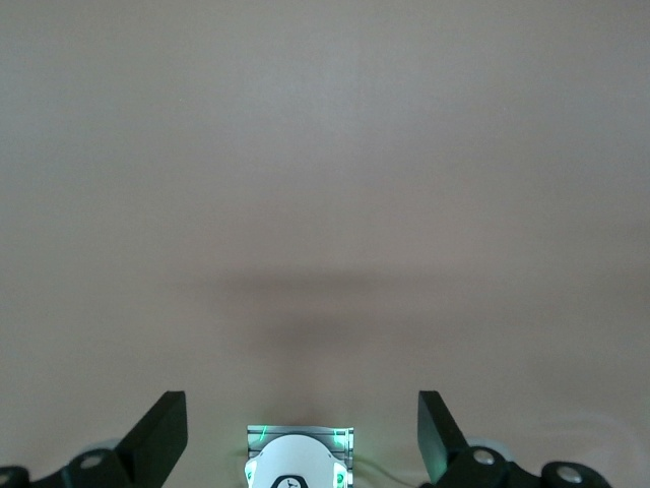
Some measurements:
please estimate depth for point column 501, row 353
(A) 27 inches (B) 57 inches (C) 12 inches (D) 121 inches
A
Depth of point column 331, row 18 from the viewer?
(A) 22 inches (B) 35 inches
A
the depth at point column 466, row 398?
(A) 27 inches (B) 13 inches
A
